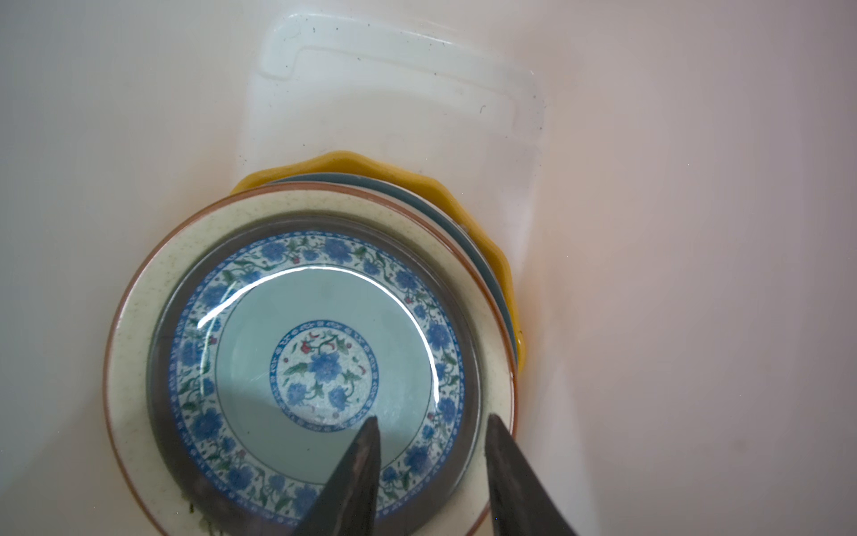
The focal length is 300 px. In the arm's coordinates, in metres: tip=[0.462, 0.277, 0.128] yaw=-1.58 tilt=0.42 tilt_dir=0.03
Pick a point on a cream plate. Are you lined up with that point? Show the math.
Cream plate: at (134, 347)
Going straight down, the gripper lands at: (429, 367)
Gap right in the image ≈ -0.129 m
Gap up in the image ≈ 0.014 m
Image right, in the arm's axes = (cos(yaw), sin(yaw)) = (cos(-1.58), sin(-1.58)) = (-0.009, -1.000)
Image up, in the arm's axes = (-sin(yaw), cos(yaw)) = (1.000, -0.009)
Move = gap right × image right + gap up × image up = -0.129 × (-0.009, -1.000) + 0.014 × (1.000, -0.009) = (0.015, 0.129) m
New position = tip + move = (0.462, 0.277) + (0.015, 0.129) = (0.477, 0.406) m
Length of the move = √(0.015² + 0.129²) = 0.130 m
Lined up (within 0.02 m)? 0.130 ≥ 0.02, so no
